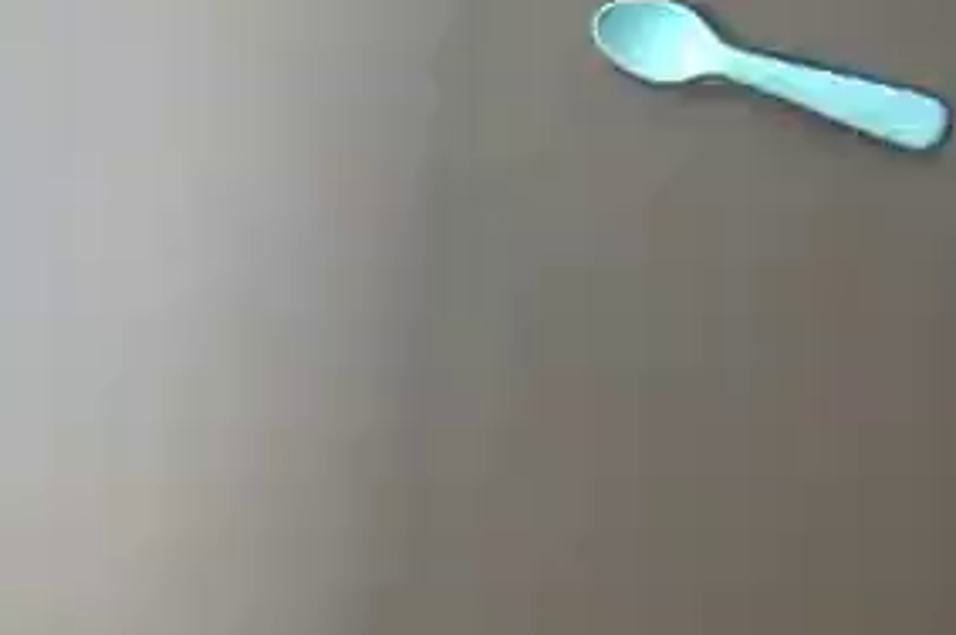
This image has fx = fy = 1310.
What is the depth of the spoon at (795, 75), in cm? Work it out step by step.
Physical size ~ 15.9 cm
Edges: (591, 23), (948, 115)
Size in pixels = sqrt((948 - 591)**2 + (115 - 23)**2) = 369 px
Distance = focal length * physical size / size in pixels = 1310 * 15.9 / 369 = 56.4 cm
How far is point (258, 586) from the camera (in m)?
0.615
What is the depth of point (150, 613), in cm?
61.8
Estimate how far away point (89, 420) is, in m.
0.596
